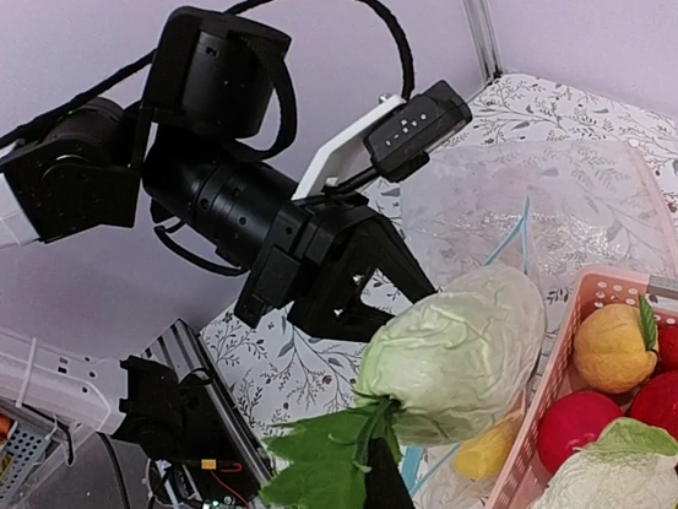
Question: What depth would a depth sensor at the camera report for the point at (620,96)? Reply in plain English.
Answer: It's roughly 534 mm from the lens.

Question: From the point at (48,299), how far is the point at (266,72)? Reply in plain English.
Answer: roughly 496 mm

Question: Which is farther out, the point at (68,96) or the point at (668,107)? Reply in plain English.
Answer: The point at (668,107) lies farther out.

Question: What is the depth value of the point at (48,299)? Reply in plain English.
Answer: About 487 mm.

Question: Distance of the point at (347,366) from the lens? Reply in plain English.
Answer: Its depth is about 455 mm.

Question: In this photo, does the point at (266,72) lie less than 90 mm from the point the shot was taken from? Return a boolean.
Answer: false

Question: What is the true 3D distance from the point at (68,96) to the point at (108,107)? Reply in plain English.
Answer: approx 263 mm

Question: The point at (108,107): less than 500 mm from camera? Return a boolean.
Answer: true

